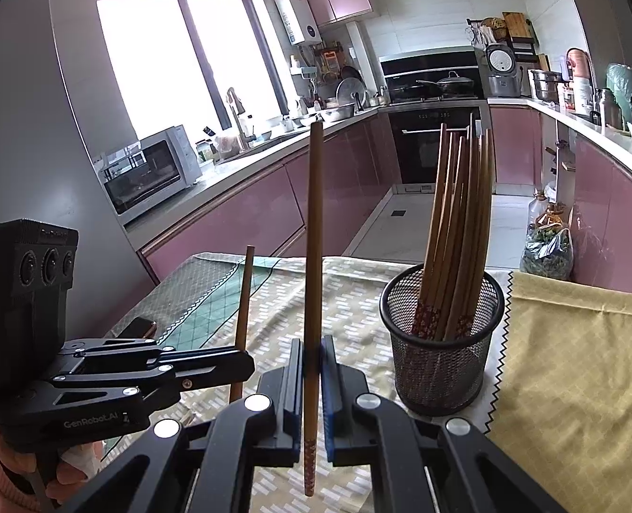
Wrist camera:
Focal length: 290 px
How far away from the viewer does the point at (502, 93) sit in feet? Leave out the unit.
Answer:
5.4
Taking depth into account, what's the distance between the point at (108, 271) and the point at (502, 93) in feet? Leave out the unit.
Answer:
8.5
Quick sanity check: the point at (512, 85) more than 3 feet out from the camera?
Answer:
Yes
